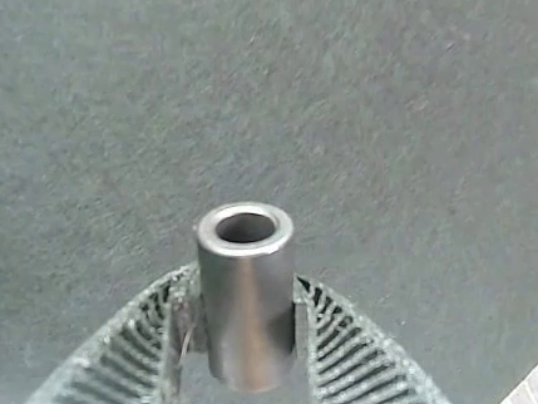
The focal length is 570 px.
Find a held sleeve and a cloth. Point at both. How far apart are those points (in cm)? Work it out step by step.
Held sleeve: pixel (245, 309), depth ≈ 11.1 cm
Cloth: pixel (54, 48), depth ≈ 19.2 cm
Gap in the image plane ≈ 9.7 cm
Depth gap = 19.2 − 11.1 = 8.1 cm
Distance = √(gap in the image plane² + depth gap²) = √(9.7² + 8.1²) = 12.6 cm
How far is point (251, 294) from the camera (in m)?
0.11
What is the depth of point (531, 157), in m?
0.30
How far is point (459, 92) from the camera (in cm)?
28.2
